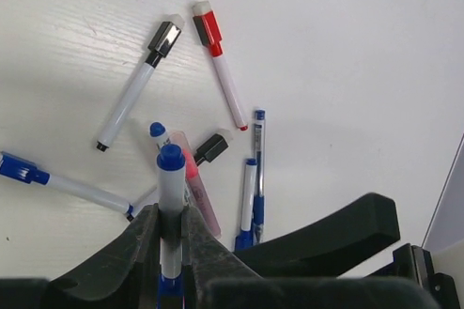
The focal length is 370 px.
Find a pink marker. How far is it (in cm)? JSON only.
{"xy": [194, 186], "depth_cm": 30.1}
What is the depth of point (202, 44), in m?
0.286
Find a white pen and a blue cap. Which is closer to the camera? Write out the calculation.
White pen: at (169, 31), depth: about 25.9 cm
Blue cap: at (171, 159), depth: about 12.3 cm
Comparison: 12.3 < 25.9
Answer: blue cap
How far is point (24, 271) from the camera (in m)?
0.270
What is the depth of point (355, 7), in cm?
35.4
